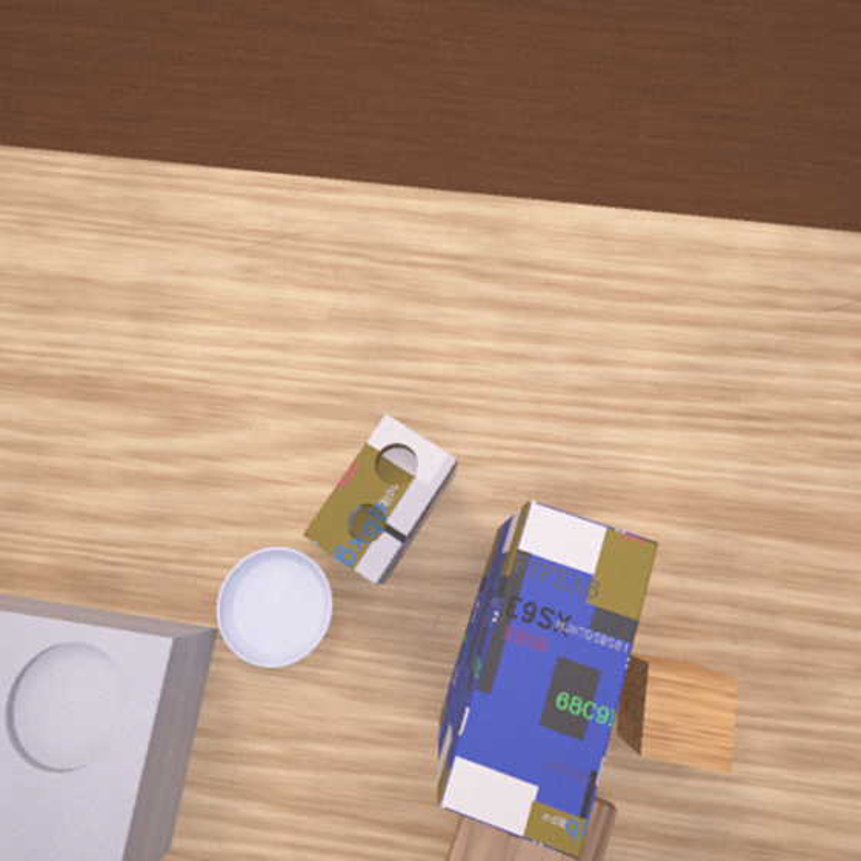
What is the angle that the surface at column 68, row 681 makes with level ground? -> ~0°
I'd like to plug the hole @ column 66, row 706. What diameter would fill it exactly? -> ~5 cm
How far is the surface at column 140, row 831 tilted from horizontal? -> ~90°
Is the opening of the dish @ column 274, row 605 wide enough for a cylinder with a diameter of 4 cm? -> yes
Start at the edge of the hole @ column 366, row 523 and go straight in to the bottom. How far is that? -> ~1 cm
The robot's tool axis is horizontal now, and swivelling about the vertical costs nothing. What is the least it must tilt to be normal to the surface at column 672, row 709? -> ~90°
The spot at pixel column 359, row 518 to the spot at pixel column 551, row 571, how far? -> ~12 cm
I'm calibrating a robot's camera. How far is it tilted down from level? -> ~77°
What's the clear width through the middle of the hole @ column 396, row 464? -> ~2 cm
